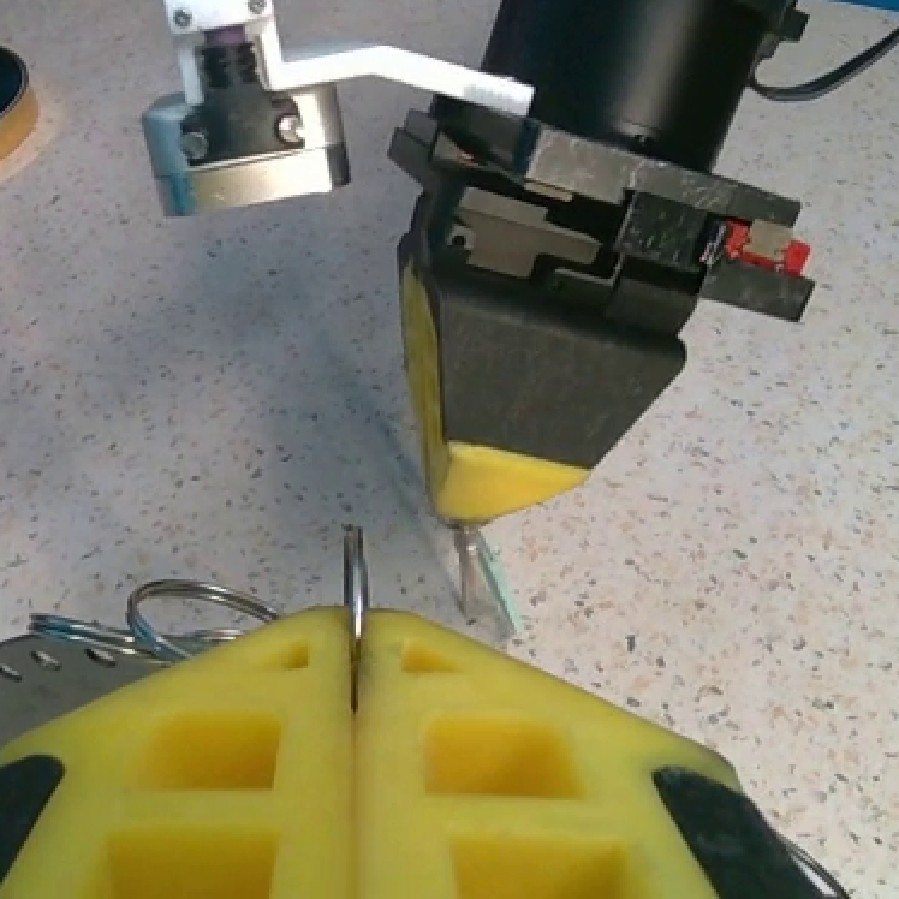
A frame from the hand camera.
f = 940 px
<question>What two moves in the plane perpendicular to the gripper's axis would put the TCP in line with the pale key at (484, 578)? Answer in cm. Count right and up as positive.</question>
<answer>(3.9, -12.6)</answer>
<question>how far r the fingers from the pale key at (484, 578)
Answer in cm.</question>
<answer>20.1</answer>
